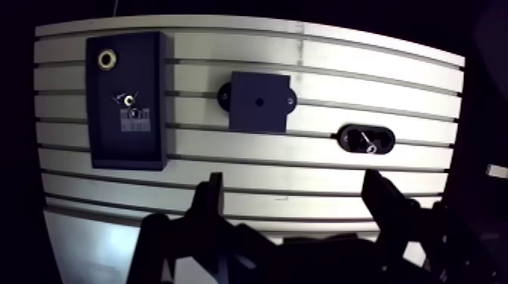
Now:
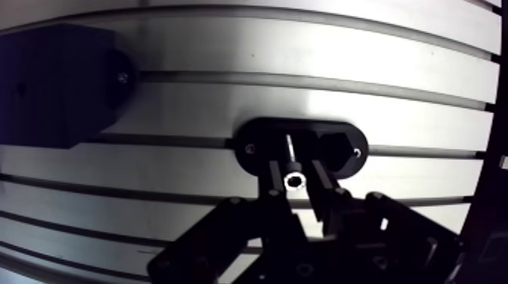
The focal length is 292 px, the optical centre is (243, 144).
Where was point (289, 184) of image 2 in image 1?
[369, 151]
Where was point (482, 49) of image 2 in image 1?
[452, 90]
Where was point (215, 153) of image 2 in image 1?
[328, 140]
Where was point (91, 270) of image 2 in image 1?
[234, 218]
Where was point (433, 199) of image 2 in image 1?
[428, 168]
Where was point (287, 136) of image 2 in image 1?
[362, 133]
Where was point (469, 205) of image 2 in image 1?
[447, 174]
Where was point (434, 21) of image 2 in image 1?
[427, 78]
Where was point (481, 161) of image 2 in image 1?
[452, 149]
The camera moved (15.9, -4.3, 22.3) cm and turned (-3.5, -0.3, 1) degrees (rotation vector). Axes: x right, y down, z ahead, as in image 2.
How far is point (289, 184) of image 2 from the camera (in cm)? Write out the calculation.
In image 1: (369, 151)
Lens distortion: too large to triangulate
Depth by eye ≈ 17.7 cm
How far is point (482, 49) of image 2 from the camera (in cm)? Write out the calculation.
In image 1: (452, 90)
Lens distortion: too large to triangulate
Depth by eye ≈ 19.4 cm
